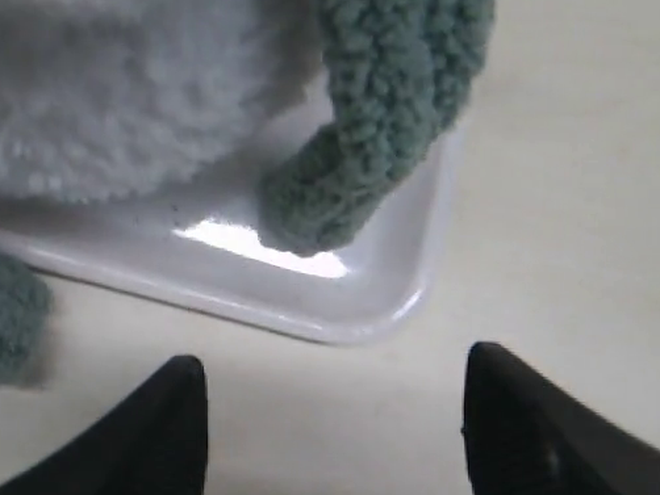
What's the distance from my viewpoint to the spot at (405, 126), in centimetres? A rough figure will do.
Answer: Its depth is about 12 centimetres.
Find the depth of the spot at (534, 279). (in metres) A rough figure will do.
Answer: The camera is 0.24 metres from the spot at (534, 279).
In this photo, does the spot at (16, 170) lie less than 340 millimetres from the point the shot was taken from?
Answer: Yes.
